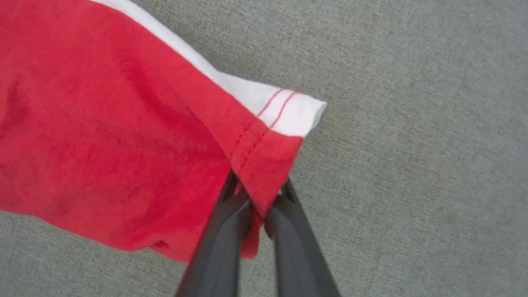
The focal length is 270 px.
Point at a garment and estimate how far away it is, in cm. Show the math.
Position in the image: (75, 115)
Opposite edges: (46, 222), (126, 0)
Span in pixels = sqrt((126 - 46)**2 + (222 - 0)**2) = 236 px
Real span ~ 14.2 cm
Distance = focal length * real span / span in pixels = 270 * 14.2 / 236 = 16.2 cm
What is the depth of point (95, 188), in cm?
15.1
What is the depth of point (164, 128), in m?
0.149
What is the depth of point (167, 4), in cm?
16.8
